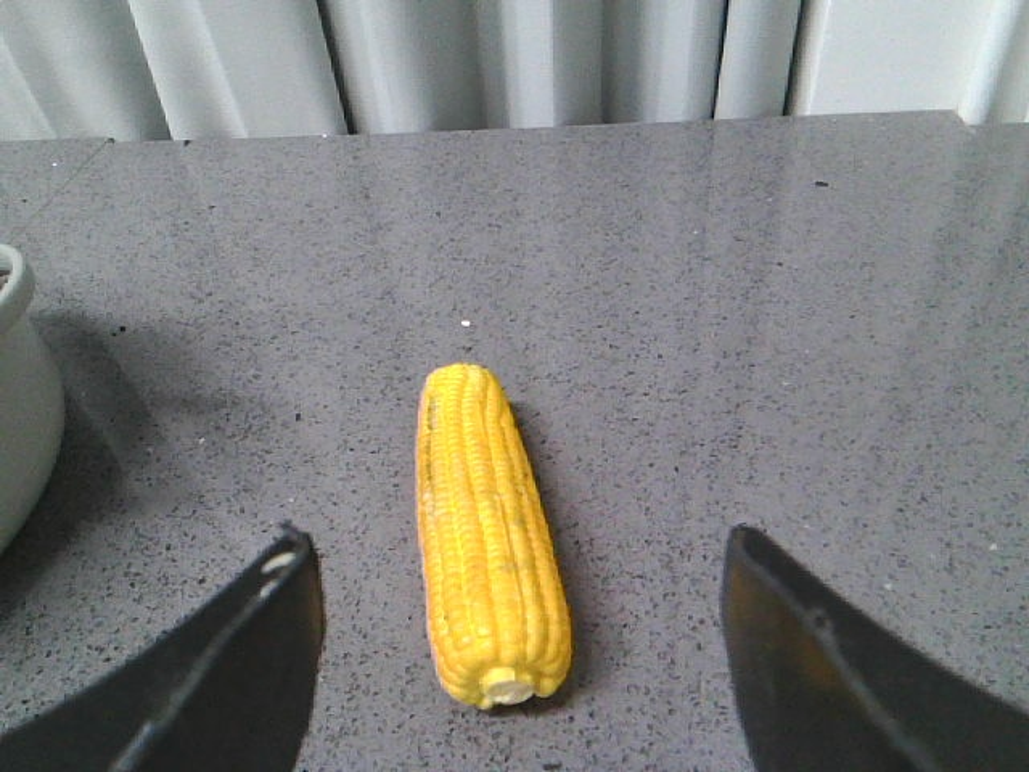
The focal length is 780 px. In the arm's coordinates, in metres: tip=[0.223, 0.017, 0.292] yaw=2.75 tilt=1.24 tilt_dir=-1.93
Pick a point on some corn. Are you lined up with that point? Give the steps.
Corn: at (494, 594)
Spot straight below the gripper: below the image
Offset right in the image ≈ -0.022 m
Offset up in the image ≈ 0.087 m
Image right, in the arm's axes = (cos(yaw), sin(yaw)) = (cos(2.75), sin(2.75)) = (-0.924, 0.382)
Image up, in the arm's axes = (-sin(yaw), cos(yaw)) = (-0.382, -0.924)
Move = offset right × image right + offset up × image up = -0.022 × (-0.924, 0.382) + 0.087 × (-0.382, -0.924) = (-0.013, -0.089) m
Goal = tip + move = (0.223, 0.017) + (-0.013, -0.089) = (0.210, -0.072) m
Length of the move = √((-0.013)² + (-0.089)²) = 0.090 m
Lined up (within 0.02 m)? 0.090 ≥ 0.02, so no
